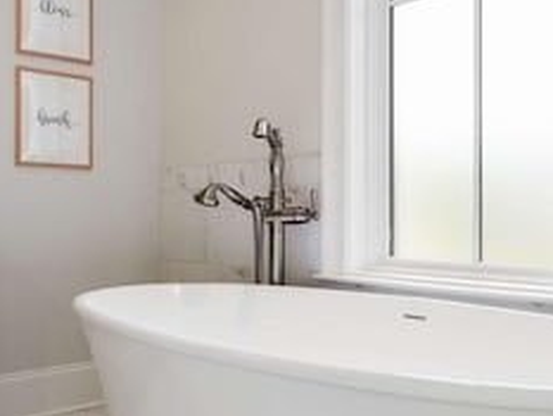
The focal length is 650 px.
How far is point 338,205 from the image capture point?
2031 millimetres

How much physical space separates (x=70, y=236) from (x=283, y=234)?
0.91m

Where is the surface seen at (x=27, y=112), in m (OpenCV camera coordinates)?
(-0.89, -0.34, 2.46)

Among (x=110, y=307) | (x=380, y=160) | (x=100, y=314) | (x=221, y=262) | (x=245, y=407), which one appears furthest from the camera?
(x=221, y=262)

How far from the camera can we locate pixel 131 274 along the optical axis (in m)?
2.72

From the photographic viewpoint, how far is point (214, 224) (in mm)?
2492

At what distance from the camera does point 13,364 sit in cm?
245

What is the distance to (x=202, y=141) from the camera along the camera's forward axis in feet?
8.42

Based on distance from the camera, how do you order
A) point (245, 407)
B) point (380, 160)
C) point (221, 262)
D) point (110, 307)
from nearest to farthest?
point (245, 407) < point (110, 307) < point (380, 160) < point (221, 262)

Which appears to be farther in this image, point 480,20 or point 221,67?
point 221,67

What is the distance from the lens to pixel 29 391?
2455 mm

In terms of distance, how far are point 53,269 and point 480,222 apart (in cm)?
160

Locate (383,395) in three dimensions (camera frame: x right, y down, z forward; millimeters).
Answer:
(143, 244, 829)

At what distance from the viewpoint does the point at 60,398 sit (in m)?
2.53

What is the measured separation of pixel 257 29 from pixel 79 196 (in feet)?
3.10

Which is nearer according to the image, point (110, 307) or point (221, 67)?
point (110, 307)

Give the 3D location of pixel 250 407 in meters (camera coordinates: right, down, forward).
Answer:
(-0.03, 0.31, 1.01)

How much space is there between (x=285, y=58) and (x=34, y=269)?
3.97ft

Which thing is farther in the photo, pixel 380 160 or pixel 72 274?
pixel 72 274

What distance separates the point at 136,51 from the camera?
2.73 meters

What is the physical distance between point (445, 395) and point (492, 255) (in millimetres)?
1074

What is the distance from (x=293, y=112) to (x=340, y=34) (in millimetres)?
312

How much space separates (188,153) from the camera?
2638 mm
